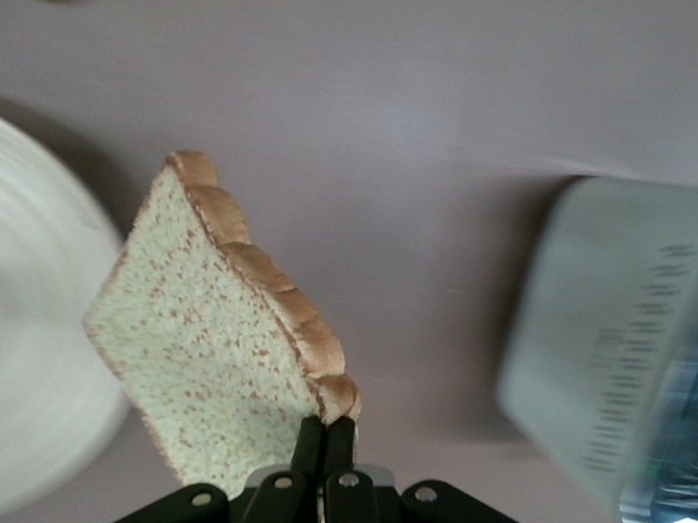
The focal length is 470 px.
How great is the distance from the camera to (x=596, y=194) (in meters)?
0.378

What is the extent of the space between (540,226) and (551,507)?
338mm

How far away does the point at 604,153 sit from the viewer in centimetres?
42.0

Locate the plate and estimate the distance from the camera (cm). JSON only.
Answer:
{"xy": [23, 380], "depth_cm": 33.1}

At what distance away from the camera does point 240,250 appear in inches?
6.48

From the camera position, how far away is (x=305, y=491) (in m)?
0.114

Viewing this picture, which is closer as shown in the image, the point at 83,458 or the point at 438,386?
the point at 83,458

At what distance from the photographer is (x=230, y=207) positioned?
6.88 inches

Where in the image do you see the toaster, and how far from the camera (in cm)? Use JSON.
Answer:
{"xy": [626, 357], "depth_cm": 30.7}

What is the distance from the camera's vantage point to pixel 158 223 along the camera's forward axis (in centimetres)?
18.0

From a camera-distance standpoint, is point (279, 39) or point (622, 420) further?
point (279, 39)

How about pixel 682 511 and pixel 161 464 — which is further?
pixel 161 464

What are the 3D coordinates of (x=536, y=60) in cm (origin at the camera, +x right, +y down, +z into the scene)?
(15.4, -16.5, 38.2)

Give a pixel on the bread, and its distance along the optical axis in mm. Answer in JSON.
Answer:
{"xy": [216, 332], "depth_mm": 169}

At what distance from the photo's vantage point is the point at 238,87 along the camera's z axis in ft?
1.092

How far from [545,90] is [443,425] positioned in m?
0.321

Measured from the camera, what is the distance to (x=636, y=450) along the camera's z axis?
291 millimetres

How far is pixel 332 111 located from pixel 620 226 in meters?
0.229

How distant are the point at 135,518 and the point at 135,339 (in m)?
0.104

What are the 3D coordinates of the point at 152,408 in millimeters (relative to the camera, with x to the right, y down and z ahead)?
(-83, 62, 194)
